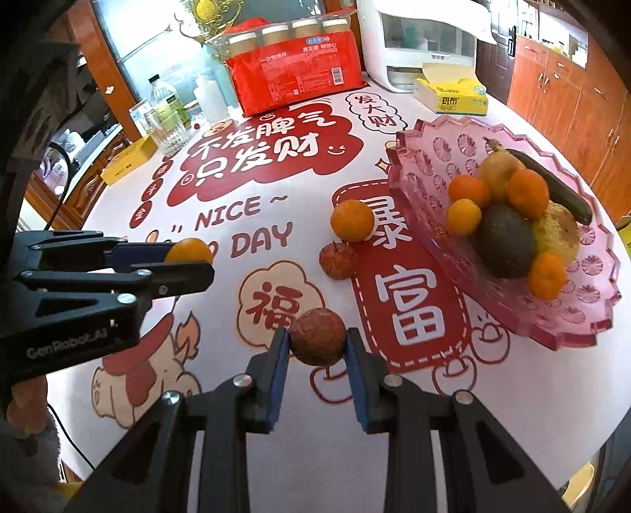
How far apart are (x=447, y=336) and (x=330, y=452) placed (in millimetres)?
126

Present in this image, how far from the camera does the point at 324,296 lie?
0.662 feet

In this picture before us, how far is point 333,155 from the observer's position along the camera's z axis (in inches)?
11.82

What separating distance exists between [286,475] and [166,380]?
14.1 cm

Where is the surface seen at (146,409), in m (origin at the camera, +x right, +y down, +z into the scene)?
(-0.173, 0.140, 0.169)

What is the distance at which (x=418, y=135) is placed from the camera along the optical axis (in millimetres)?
200

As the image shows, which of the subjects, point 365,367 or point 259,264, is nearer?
point 365,367

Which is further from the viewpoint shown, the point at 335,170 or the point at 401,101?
the point at 401,101

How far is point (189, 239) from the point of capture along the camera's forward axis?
133mm

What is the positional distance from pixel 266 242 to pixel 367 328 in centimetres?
13.2

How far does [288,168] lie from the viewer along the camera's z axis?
0.301m

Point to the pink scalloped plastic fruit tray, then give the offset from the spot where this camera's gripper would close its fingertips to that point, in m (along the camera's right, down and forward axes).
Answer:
(426, 158), offset (0.111, -0.151, 0.078)

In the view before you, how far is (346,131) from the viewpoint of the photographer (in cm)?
33.0

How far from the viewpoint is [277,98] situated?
0.398 meters

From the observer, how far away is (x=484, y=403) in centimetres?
13.2

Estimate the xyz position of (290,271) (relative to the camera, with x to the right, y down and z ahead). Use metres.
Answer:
(-0.024, 0.000, 0.220)

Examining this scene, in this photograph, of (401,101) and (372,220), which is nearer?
(372,220)

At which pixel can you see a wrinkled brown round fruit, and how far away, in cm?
(318, 336), 10.8 cm

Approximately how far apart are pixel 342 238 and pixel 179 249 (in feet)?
0.446
